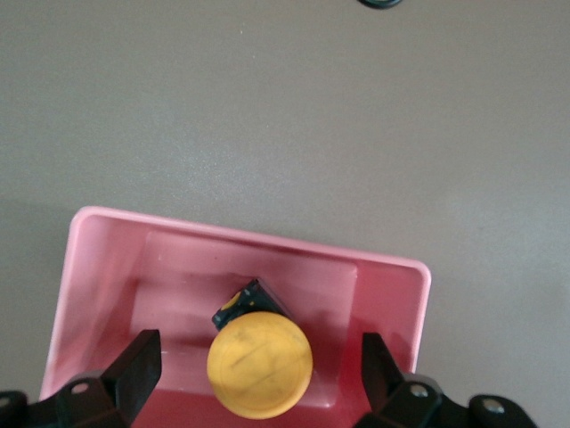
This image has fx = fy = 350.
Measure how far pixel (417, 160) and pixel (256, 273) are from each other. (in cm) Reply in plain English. The straight-line distance between pixel (417, 160) and pixel (256, 273) is 12.3 centimeters.
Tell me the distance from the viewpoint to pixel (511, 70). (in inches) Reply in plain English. Pixel (511, 70) lies at roughly 8.9 inches from the camera.
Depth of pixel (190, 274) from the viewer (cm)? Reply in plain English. Seen from the camera, pixel (190, 274) lies at a depth of 20.0 centimeters.
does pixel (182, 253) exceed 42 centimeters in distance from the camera no
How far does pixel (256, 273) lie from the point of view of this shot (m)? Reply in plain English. The distance between the lens and pixel (256, 273) is 0.205 meters.
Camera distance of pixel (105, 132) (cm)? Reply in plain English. Pixel (105, 132) sits 19.6 centimeters from the camera.
